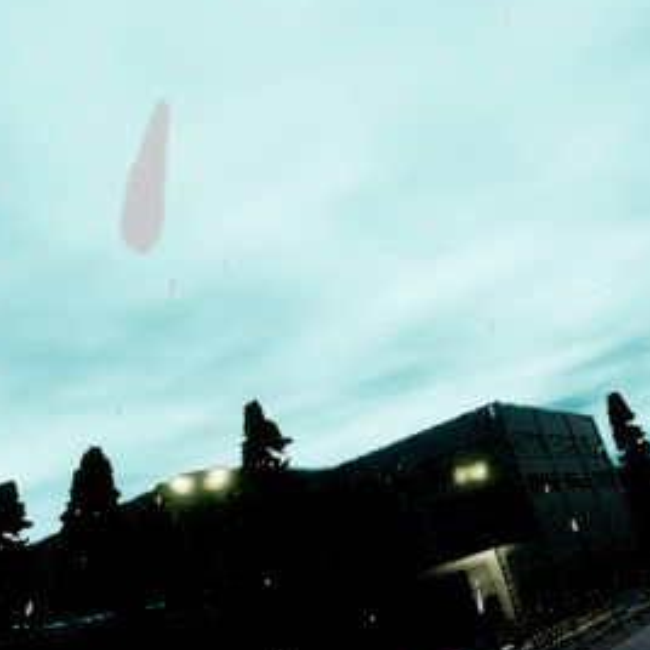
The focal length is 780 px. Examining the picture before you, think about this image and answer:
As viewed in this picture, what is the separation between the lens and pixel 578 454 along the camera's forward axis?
71.9 m

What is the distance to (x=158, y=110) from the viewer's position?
22.6 inches

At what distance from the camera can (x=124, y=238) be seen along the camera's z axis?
492mm

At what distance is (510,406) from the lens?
63.1m

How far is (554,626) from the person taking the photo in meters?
47.7
